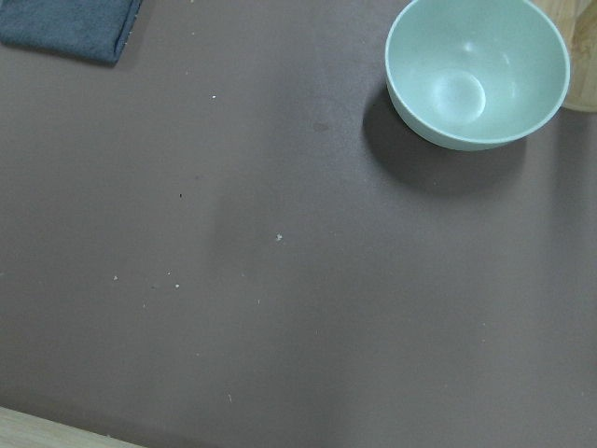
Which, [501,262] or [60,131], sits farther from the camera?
[60,131]

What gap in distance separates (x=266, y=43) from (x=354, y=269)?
0.709 feet

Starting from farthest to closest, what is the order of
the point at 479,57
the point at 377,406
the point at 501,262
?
the point at 479,57 > the point at 501,262 > the point at 377,406

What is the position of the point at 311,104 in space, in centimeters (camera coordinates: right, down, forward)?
(1.0, -10.2, 37.2)

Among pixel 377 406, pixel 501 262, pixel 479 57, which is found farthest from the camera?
pixel 479 57

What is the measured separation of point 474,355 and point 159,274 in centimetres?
24.8

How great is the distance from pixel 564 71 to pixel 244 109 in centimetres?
24.8

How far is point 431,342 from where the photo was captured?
32.4 centimetres

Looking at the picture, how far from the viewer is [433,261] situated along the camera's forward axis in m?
0.338

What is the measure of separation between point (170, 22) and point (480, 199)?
315mm

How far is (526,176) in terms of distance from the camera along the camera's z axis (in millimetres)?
351

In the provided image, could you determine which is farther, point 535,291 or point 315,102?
point 315,102

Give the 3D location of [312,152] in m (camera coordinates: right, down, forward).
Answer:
(0.011, -0.059, 0.362)

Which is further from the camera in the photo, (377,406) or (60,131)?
(60,131)

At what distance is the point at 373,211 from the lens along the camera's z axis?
34.8 cm

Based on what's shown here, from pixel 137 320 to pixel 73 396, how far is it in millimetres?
71

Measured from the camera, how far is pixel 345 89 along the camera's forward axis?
37.4cm

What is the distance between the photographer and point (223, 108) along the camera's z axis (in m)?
0.373

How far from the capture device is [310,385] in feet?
1.048

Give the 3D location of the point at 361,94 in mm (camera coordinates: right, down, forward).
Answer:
(53, -110, 372)

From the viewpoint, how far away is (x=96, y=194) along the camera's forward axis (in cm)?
35.9

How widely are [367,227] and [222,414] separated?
0.587 feet

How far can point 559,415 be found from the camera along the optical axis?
0.309m
